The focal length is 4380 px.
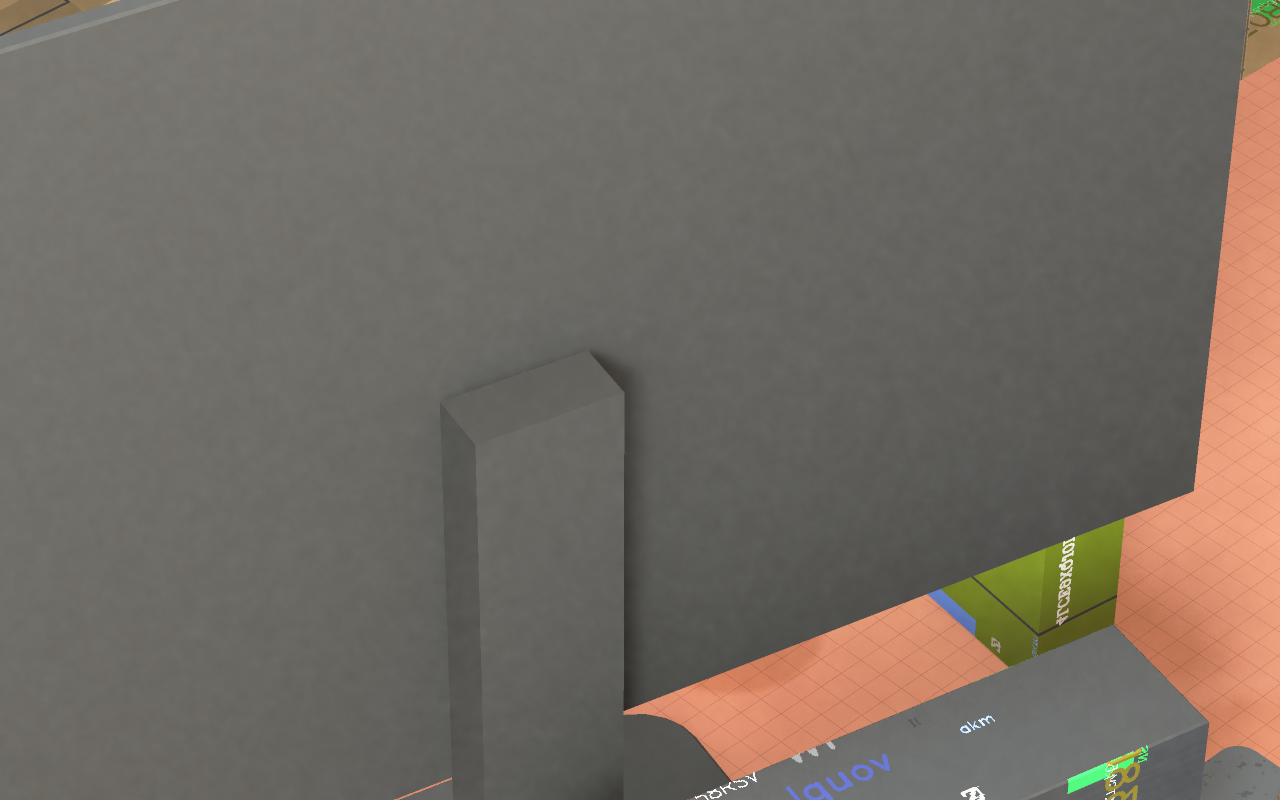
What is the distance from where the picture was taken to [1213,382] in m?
1.88

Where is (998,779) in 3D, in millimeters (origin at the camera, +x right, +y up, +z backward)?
(120, -127, -1467)

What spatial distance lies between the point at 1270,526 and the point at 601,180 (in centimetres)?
49.7

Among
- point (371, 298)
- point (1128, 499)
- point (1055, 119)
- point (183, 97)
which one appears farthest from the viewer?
point (1128, 499)

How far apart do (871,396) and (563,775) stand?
0.561 feet

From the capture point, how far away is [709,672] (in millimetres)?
1579

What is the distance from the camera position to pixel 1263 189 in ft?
6.51

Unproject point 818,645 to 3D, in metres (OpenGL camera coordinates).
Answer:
(0.071, -0.098, -1.750)

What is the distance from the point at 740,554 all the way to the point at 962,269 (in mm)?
129

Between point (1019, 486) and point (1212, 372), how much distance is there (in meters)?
0.30

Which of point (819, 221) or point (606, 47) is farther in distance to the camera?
point (819, 221)

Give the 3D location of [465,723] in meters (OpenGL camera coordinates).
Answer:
(-0.060, -0.111, -1.507)

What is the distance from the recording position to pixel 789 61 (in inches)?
55.98

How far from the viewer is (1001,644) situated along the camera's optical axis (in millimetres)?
1738

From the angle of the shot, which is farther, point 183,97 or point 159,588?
point 159,588

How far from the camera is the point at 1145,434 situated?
1.63 meters

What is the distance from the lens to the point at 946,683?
1.73m

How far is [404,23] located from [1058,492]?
39.6 cm

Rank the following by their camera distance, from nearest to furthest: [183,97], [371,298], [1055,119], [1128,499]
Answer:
[183,97]
[371,298]
[1055,119]
[1128,499]

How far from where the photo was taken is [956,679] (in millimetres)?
1735

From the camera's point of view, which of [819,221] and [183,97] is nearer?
[183,97]

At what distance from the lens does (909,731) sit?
4.872 feet

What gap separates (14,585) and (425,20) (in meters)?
0.22
